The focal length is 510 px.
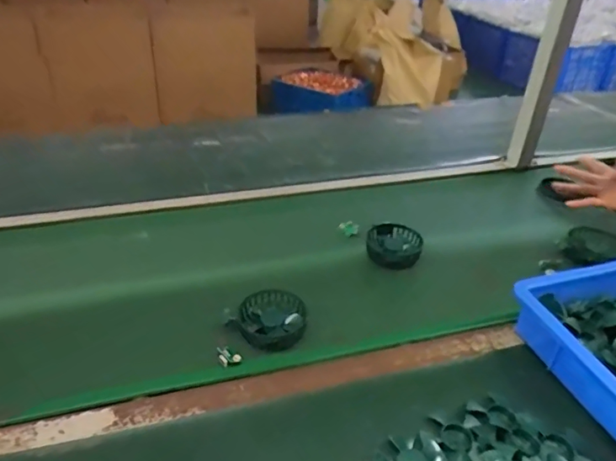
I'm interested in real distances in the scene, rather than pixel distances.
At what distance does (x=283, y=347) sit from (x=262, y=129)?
66.5cm

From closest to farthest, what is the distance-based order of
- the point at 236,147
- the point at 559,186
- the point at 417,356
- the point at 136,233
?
the point at 417,356 → the point at 136,233 → the point at 559,186 → the point at 236,147

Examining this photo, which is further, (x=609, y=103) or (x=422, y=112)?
(x=609, y=103)

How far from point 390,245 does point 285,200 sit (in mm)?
231

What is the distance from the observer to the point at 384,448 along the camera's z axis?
0.535 m

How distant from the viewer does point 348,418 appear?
21.69 inches

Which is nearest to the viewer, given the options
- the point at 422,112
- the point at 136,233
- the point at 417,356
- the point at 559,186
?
the point at 417,356

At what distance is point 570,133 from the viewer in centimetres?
150.1

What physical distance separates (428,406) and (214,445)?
0.773 ft

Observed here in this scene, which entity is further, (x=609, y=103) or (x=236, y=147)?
(x=609, y=103)

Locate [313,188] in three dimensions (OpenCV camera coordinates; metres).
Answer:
(0.010, -0.080, 0.982)

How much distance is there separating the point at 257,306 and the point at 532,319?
35.0cm

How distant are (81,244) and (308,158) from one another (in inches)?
18.88

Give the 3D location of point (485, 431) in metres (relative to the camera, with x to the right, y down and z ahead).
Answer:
(0.186, 0.211, 0.539)

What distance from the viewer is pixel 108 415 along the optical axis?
544mm

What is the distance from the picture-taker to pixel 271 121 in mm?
1225

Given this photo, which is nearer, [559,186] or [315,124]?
[559,186]

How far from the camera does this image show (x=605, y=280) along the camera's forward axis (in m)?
0.683

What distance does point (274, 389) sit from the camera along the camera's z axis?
23.38 inches

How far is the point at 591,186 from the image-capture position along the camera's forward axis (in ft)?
3.035

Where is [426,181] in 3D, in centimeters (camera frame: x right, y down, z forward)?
(24.1, -10.0, 104.8)

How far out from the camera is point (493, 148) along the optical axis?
1.207 meters

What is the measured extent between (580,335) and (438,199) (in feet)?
1.469
